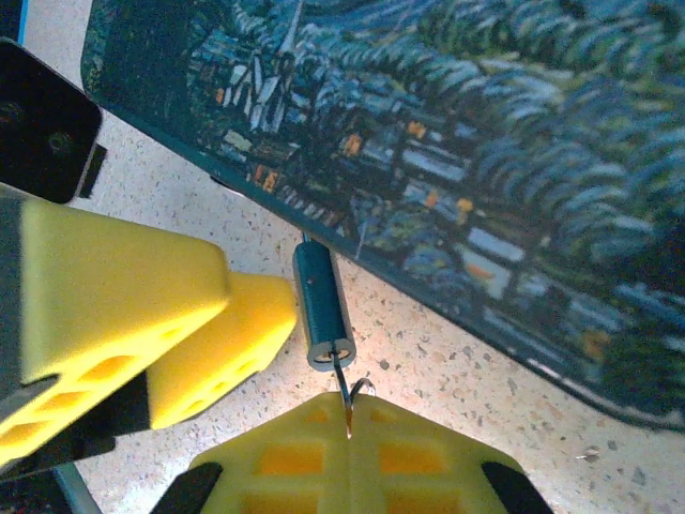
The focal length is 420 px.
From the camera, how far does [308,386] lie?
0.163 metres

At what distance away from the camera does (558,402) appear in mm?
107

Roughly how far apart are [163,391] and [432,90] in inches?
4.93

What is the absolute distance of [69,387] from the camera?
78 mm

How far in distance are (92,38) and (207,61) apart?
6.2 centimetres

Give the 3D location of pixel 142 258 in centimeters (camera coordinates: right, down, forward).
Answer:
(-4.1, -0.1, 8.5)

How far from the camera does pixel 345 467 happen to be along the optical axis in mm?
63

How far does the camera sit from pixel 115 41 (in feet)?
0.350

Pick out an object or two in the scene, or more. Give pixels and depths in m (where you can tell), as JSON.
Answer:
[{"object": "key", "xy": [344, 387]}, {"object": "tin", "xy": [482, 161]}, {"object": "padlock", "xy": [323, 305], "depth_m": 0.090}]

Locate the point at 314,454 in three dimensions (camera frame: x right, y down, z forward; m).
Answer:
(-0.005, 0.034, 0.073)

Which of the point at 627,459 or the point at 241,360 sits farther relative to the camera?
the point at 241,360

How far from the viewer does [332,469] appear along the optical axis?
6.2 centimetres

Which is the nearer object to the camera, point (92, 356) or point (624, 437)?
point (92, 356)

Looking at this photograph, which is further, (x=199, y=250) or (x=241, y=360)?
(x=241, y=360)

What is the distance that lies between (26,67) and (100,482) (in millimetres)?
267

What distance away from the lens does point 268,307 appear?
0.131 m

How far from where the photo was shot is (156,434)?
0.236m

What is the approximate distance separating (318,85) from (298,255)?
45 mm
